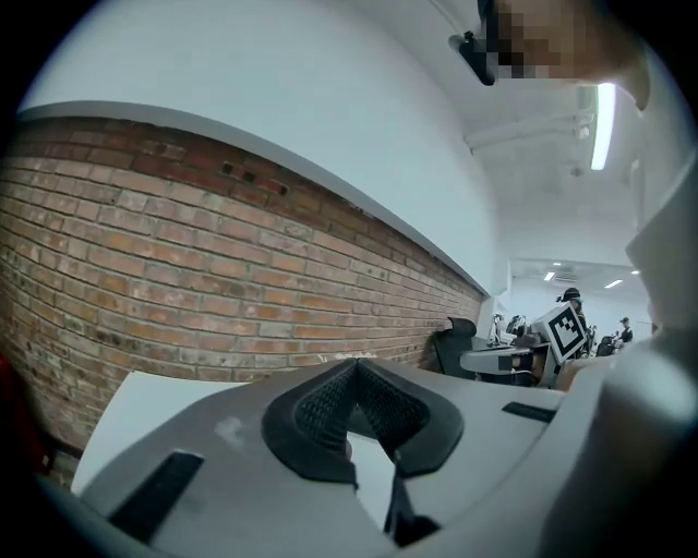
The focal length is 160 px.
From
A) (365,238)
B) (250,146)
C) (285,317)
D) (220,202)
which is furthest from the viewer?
(365,238)

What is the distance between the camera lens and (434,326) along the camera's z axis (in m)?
1.21

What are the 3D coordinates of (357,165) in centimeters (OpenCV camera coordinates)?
(1.6, -37.8, 48.9)

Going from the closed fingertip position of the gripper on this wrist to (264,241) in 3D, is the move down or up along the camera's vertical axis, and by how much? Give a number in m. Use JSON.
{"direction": "up", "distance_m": 0.169}

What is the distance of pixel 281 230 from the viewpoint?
20.05 inches

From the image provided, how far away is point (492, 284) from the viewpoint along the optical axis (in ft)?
6.56

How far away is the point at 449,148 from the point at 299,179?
46.76 inches

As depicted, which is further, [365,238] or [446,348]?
[446,348]

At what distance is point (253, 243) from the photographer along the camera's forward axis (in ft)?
1.51

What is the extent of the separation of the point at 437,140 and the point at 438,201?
0.48m

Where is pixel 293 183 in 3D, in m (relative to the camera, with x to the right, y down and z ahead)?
(-0.203, -0.328, 0.511)

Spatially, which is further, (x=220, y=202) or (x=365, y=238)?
(x=365, y=238)

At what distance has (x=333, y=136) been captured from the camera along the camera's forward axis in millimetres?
425

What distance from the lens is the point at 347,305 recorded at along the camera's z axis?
689mm

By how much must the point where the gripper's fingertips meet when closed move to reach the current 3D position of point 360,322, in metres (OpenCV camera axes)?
(0.029, 0.149, 0.631)

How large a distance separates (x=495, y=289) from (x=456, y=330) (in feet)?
5.92

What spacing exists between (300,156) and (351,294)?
53.4 cm

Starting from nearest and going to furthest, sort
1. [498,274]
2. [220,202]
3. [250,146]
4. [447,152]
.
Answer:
1. [250,146]
2. [220,202]
3. [447,152]
4. [498,274]

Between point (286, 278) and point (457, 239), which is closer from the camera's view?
point (286, 278)

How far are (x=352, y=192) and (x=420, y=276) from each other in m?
0.70

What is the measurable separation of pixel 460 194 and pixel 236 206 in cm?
139.7

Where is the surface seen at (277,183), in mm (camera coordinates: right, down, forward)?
(-249, -315, 480)

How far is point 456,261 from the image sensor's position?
1.03 meters

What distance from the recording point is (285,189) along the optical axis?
49.7cm

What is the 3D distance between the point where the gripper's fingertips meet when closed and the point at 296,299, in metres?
0.49

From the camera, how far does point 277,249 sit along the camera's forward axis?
0.51m

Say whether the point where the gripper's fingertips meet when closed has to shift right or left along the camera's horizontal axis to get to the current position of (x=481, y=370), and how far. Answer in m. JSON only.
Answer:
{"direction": "right", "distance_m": 0.177}
